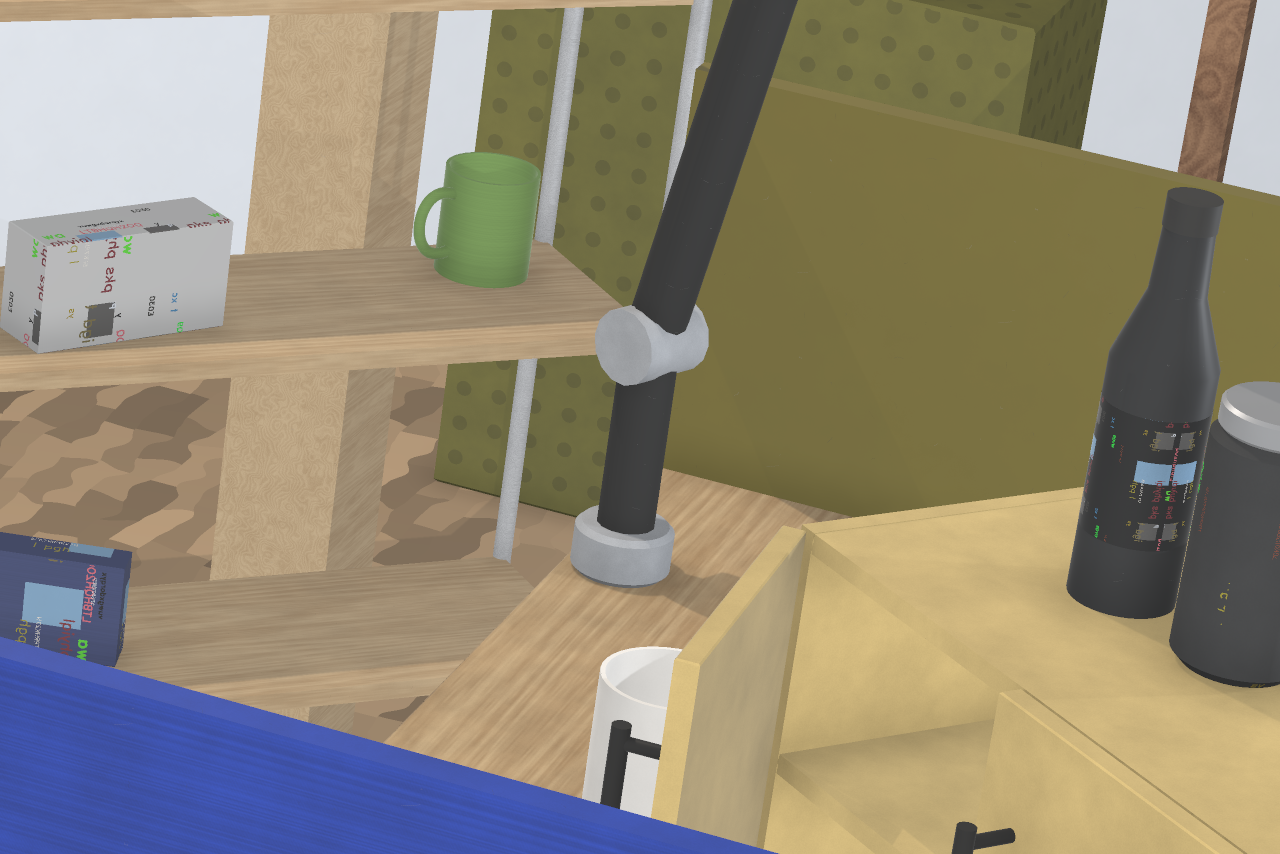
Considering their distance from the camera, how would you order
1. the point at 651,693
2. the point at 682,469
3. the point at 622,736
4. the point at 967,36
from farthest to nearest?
the point at 967,36
the point at 682,469
the point at 651,693
the point at 622,736

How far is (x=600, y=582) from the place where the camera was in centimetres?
316.0

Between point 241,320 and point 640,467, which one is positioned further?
point 241,320

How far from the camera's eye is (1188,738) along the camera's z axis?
2390 mm

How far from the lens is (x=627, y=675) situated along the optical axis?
2.816 meters

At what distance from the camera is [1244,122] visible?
6.213 meters

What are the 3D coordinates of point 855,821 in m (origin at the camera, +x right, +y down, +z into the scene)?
(0.118, 0.216, 2.562)

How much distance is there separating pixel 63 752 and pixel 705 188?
88.8cm

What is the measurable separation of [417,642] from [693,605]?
0.953 m

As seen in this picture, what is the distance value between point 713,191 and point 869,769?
0.554 meters

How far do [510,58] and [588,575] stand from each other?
1929 millimetres

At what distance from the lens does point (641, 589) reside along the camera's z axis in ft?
10.373

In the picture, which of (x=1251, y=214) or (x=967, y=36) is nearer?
(x=1251, y=214)

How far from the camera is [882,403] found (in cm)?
328.7

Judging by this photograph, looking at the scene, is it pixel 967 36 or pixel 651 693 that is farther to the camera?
pixel 967 36

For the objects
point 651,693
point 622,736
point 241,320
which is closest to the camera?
point 622,736

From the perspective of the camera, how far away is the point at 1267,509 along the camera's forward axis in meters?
2.411

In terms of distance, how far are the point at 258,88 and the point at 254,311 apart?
1662mm

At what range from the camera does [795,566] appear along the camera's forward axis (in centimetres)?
256.5

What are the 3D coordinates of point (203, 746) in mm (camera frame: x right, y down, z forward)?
(-209, 153, 2250)

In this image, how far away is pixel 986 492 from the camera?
328.3cm

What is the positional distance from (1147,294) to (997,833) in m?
0.299

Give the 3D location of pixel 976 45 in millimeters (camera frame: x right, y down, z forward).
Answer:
(348, -394, 4845)
